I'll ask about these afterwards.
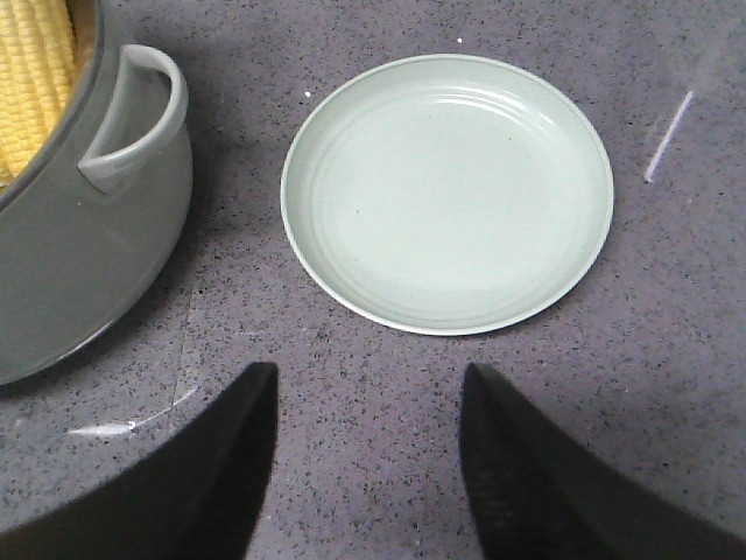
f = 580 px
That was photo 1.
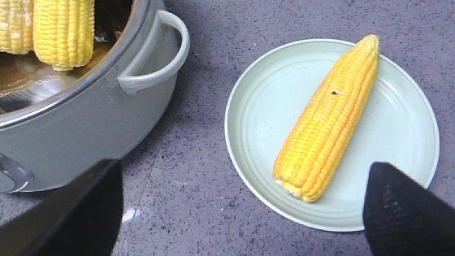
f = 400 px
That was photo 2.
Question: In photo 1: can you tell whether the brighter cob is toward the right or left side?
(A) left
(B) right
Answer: (A) left

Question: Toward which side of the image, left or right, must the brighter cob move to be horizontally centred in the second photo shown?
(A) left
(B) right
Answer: (A) left

